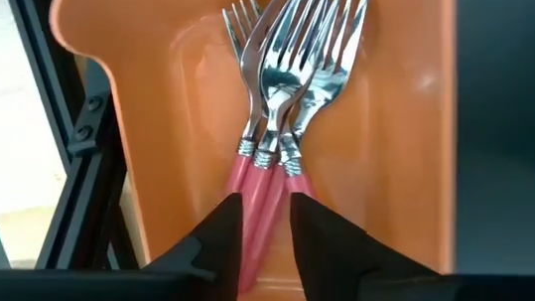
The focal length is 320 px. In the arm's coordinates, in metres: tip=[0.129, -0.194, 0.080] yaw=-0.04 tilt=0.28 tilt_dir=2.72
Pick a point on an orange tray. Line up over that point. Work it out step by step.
Orange tray: at (164, 86)
Where the gripper would land: (286, 155)
Error right in the picture ≈ -0.077 m
Error up in the picture ≈ 0.035 m
Picture right, in the arm's axes = (cos(yaw), sin(yaw)) = (cos(-0.04), sin(-0.04)) = (0.999, -0.040)
Picture up, in the arm's axes = (-sin(yaw), cos(yaw)) = (0.040, 0.999)
Move = error right × picture right + error up × picture up = -0.077 × (0.999, -0.040) + 0.035 × (0.040, 0.999) = (-0.076, 0.038) m
Goal = tip + move = (0.129, -0.194) + (-0.076, 0.038) = (0.053, -0.156) m
Distance to move = √((-0.076)² + 0.038²) = 0.085 m
Lined up before moving (within 0.02 m)? 0.085 ≥ 0.02, so no
